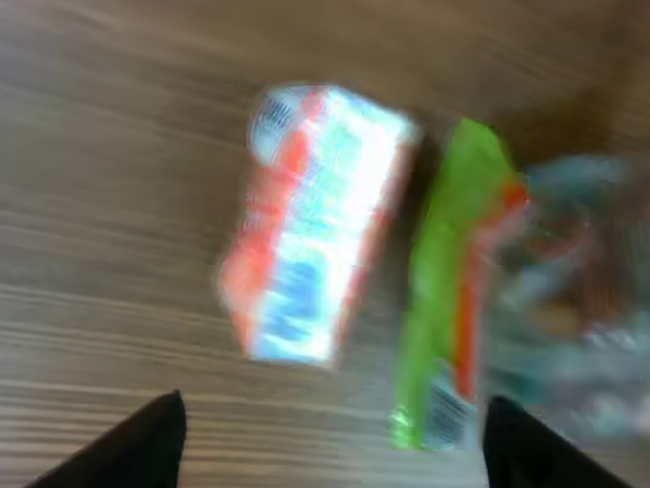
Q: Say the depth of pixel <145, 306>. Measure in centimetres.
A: 17.6cm
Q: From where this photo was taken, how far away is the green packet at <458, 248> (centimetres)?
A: 16.8cm
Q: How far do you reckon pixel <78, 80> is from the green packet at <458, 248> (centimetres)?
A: 14.1cm
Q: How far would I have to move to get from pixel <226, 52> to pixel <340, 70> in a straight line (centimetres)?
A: 4.0cm
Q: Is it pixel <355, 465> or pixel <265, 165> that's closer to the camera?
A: Pixel <265, 165>
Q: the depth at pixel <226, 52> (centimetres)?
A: 16.0cm
